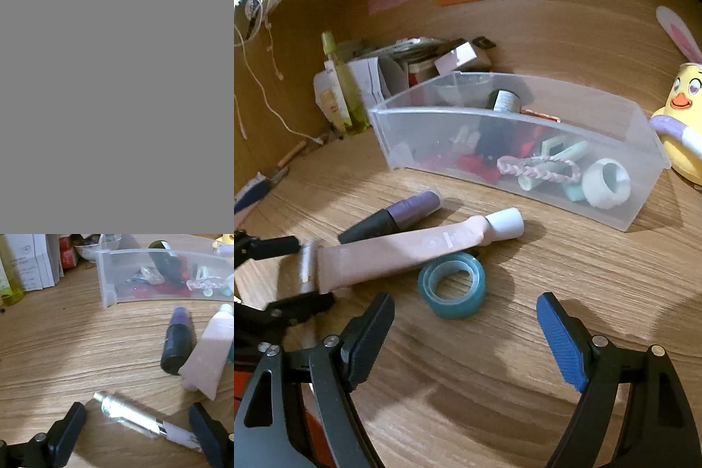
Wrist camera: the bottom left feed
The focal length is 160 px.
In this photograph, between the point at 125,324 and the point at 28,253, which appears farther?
the point at 28,253

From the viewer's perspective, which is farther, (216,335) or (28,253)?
(28,253)

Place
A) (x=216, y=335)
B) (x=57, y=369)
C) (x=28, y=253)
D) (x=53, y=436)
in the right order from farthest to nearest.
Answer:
1. (x=28, y=253)
2. (x=57, y=369)
3. (x=216, y=335)
4. (x=53, y=436)

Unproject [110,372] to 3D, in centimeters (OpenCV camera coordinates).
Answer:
(-0.6, 1.9, 14.4)

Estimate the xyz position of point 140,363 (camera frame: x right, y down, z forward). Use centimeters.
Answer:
(2.2, 1.2, 14.7)

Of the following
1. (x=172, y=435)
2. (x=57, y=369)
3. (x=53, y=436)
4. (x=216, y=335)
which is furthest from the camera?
(x=57, y=369)

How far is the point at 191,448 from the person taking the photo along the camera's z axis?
9.1 centimetres

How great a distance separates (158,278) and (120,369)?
12.2cm

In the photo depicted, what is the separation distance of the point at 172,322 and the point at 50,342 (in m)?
0.136

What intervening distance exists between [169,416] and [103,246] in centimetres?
21.3

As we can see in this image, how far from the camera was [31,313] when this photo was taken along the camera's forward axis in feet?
0.744

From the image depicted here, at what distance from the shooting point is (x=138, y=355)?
0.502ft

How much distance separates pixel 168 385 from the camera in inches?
5.09

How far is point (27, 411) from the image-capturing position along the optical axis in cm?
12.6

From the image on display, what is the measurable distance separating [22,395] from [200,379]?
0.521 ft

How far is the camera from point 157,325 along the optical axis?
17.8 centimetres

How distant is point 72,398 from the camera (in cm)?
13.1

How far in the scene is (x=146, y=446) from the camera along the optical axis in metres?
0.100

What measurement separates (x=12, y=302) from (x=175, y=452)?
1.115ft

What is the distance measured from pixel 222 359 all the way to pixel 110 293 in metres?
0.148

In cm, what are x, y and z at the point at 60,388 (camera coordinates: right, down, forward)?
(-5.3, 3.3, 13.9)

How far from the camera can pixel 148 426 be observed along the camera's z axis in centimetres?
10.3

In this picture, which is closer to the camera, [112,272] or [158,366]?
[158,366]
